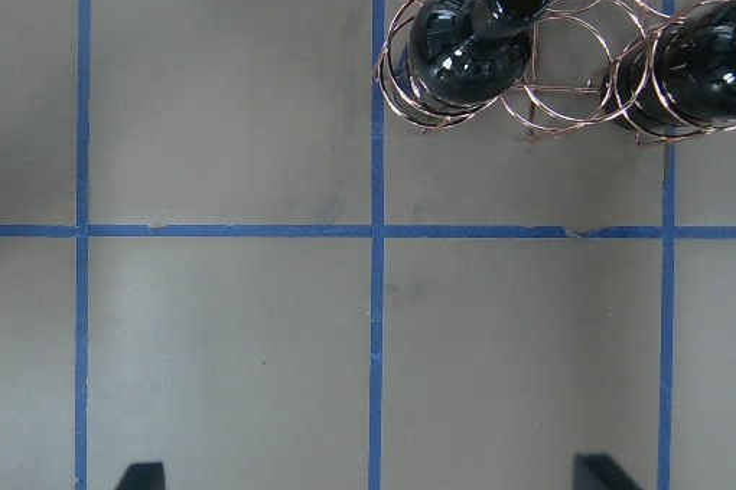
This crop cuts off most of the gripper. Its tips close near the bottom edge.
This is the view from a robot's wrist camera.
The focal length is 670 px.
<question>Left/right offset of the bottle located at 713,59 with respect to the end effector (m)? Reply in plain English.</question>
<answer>Approximately 0.220 m right.</answer>
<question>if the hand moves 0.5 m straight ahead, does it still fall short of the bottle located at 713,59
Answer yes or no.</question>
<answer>No.</answer>
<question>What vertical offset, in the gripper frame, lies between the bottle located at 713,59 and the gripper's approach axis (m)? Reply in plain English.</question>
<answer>About 0.134 m up.</answer>
